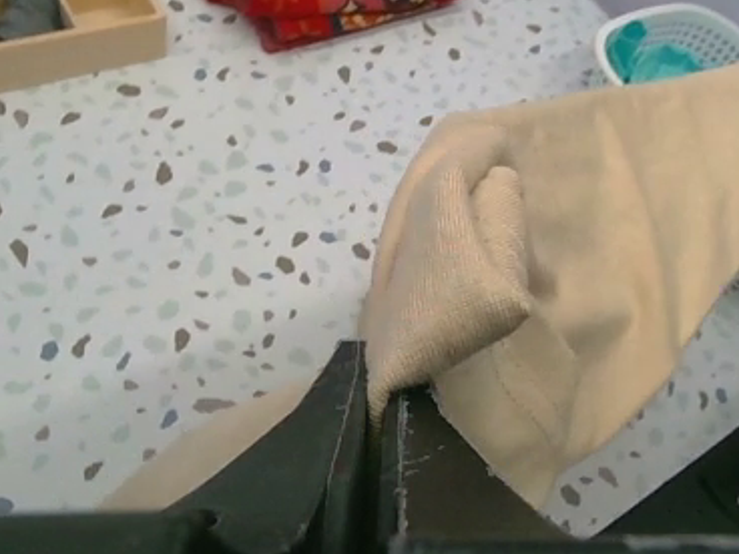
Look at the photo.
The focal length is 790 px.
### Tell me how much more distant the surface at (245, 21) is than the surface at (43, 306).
about 20.5 centimetres

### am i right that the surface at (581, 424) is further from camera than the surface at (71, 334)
nope

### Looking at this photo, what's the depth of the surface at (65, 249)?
about 64.9 centimetres

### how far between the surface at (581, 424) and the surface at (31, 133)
about 61.9 centimetres

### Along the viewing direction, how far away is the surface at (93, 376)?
about 60.3 centimetres

